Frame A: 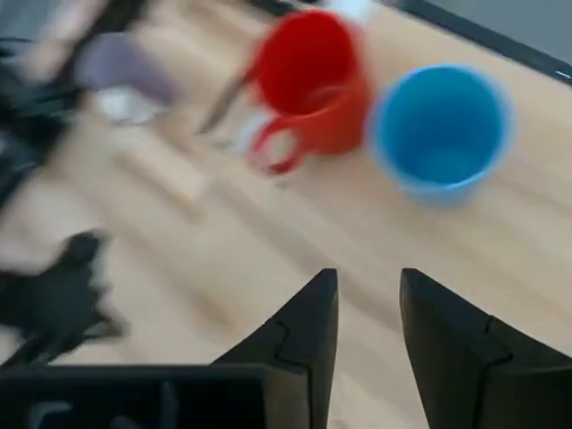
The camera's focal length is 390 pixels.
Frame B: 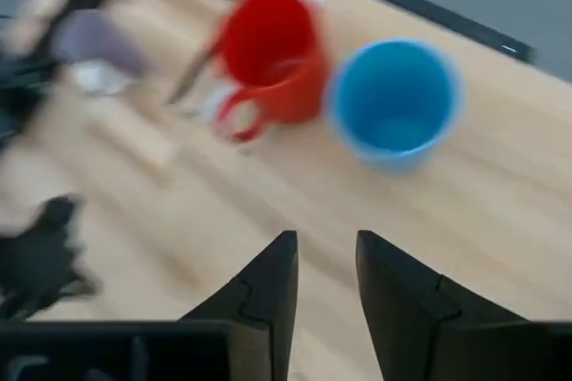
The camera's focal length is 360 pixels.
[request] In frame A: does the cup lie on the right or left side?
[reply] right
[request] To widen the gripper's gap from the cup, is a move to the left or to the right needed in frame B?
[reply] left
